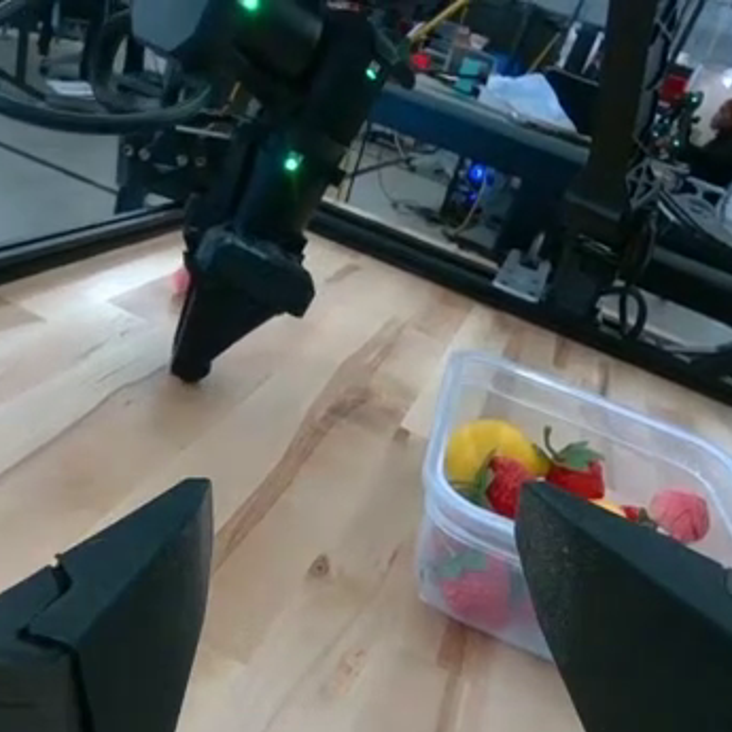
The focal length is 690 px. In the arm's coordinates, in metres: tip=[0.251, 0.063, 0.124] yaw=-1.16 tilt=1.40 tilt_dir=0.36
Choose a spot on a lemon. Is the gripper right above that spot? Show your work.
Lemon: at (486, 450)
Spot straight below the gripper: below the image
Offset right in the image ~ 0.129 m
Offset up in the image ~ 0.234 m
Image right, in the arm's axes = (cos(yaw), sin(yaw)) = (cos(-1.16), sin(-1.16)) = (0.399, -0.917)
Image up, in the arm's axes = (-sin(yaw), cos(yaw)) = (0.917, 0.399)
Move = offset right * image right + offset up * image up = 0.129 * (0.399, -0.917) + 0.234 * (0.917, 0.399) = (0.266, -0.025) m
Target = tip + move = (0.251, 0.063) + (0.266, -0.025) = (0.517, 0.038) m
Length of the move = sqrt(0.266**2 + (-0.025)**2) = 0.267 m
Lined up (within 0.02 m)? 0.267 >= 0.02, so no
